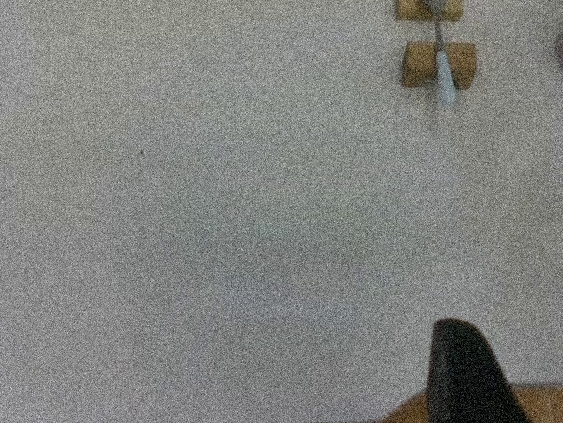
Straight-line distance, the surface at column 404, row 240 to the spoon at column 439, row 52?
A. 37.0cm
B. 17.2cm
B
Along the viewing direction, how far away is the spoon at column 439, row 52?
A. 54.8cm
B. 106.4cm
A
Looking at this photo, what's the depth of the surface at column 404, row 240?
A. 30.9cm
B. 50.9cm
B
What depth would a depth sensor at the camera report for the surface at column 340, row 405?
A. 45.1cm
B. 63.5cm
A
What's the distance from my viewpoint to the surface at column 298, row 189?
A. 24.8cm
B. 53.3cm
B
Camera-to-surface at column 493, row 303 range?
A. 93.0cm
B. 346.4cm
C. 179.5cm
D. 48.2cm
D
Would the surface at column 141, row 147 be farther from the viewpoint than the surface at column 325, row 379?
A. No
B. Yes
B
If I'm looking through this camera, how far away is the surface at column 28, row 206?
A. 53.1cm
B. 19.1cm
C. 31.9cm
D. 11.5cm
A
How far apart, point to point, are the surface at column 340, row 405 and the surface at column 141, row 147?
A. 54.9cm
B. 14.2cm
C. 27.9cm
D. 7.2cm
C
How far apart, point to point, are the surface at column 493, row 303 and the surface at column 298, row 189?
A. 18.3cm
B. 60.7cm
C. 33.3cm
A
